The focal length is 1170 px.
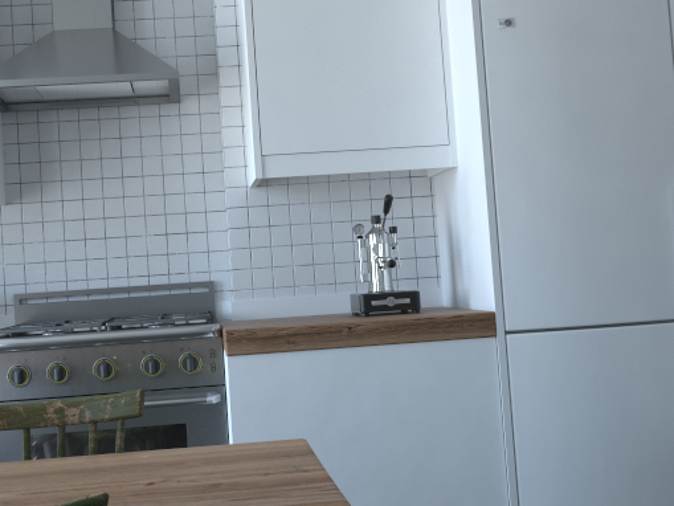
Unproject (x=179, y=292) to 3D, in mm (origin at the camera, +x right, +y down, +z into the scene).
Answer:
(-559, 137, 4128)

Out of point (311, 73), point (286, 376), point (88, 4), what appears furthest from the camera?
point (88, 4)

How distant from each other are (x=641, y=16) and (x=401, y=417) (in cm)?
138

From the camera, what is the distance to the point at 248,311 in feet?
13.1

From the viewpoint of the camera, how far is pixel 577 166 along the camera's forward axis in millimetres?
3422

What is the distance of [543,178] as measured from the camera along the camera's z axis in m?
3.41

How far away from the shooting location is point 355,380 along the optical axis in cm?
335

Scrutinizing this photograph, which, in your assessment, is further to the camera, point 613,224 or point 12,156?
point 12,156

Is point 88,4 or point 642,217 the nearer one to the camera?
point 642,217

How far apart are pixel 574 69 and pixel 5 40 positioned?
6.52 ft

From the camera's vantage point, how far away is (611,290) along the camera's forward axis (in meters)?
3.43

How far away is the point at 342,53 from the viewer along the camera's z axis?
3690mm

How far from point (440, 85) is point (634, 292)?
0.89 meters

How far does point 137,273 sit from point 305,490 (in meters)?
2.51

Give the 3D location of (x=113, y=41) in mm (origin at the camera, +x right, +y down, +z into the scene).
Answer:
(-743, -701, 3817)

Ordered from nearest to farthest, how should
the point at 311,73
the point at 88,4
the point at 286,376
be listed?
the point at 286,376 < the point at 311,73 < the point at 88,4

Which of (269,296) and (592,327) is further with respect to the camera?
(269,296)

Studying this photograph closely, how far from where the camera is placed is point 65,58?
3.70m

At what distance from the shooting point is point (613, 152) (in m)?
3.44

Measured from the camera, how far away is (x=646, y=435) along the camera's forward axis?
3.43 metres

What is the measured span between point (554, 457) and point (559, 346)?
0.32 meters

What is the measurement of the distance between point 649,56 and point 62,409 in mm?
2099

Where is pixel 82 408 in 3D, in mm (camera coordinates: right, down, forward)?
(-489, 298, 2239)
